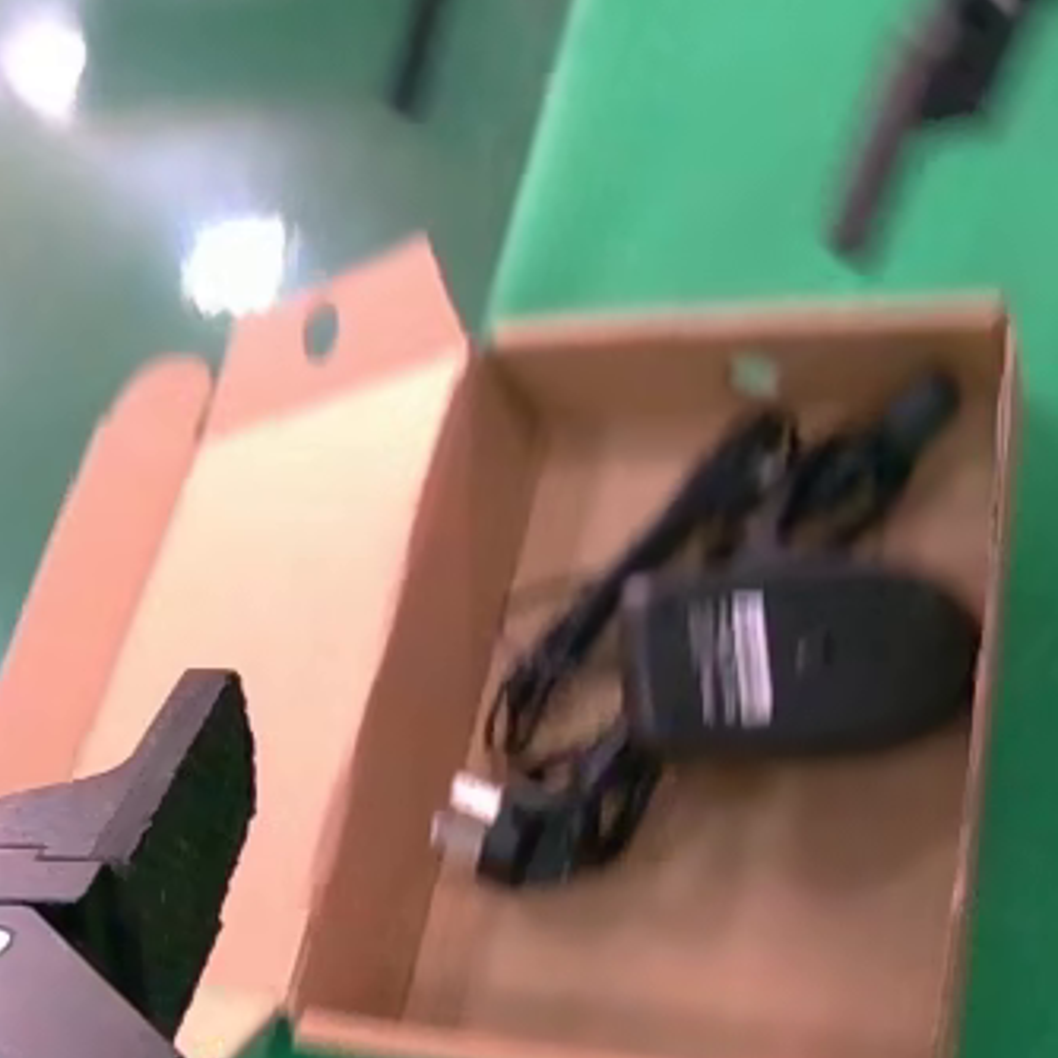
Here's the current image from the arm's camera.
What would you say the width of the mouse located at (796, 657) is (m)? Leave out the unit.
0.054
Please tell me the depth of the box located at (657, 1046) as seen from the camera. [m] Leave out the unit.
0.386
Could you tell me how long the mouse located at (796, 657) is in the real world (m)? Leave out the unit.
0.097
How far from the mouse located at (796, 657) is the box located at (657, 1046) (m)? Leave out the unit.
0.116
